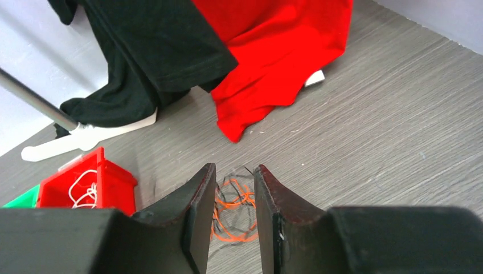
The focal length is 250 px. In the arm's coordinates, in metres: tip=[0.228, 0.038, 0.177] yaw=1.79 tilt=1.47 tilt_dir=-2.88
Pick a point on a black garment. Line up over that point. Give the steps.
Black garment: at (168, 55)
Where the gripper would land: (293, 232)
Offset right in the image ≈ -0.065 m
Offset up in the image ≈ 0.130 m
Image right, in the arm's axes = (cos(yaw), sin(yaw)) = (cos(1.79), sin(1.79)) = (-0.217, 0.976)
Image up, in the arm's axes = (-sin(yaw), cos(yaw)) = (-0.976, -0.217)
Move = offset right × image right + offset up × image up = -0.065 × (-0.217, 0.976) + 0.130 × (-0.976, -0.217) = (-0.113, -0.092) m
Goal = tip + move = (0.228, 0.038) + (-0.113, -0.092) = (0.115, -0.054) m
Length of the move = √((-0.113)² + (-0.092)²) = 0.146 m
Lined up before the move (within 0.02 m)? 0.146 ≥ 0.02, so no
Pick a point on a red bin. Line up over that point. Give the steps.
Red bin: at (106, 178)
Where the gripper would land: (293, 232)
Offset right in the image ≈ -0.241 m
Offset up in the image ≈ 0.081 m
Image right, in the arm's axes = (cos(yaw), sin(yaw)) = (cos(1.79), sin(1.79)) = (-0.217, 0.976)
Image up, in the arm's axes = (-sin(yaw), cos(yaw)) = (-0.976, -0.217)
Move = offset right × image right + offset up × image up = -0.241 × (-0.217, 0.976) + 0.081 × (-0.976, -0.217) = (-0.027, -0.253) m
Goal = tip + move = (0.228, 0.038) + (-0.027, -0.253) = (0.201, -0.215) m
Length of the move = √((-0.027)² + (-0.253)²) = 0.254 m
Lined up before the move (within 0.02 m)? 0.254 ≥ 0.02, so no
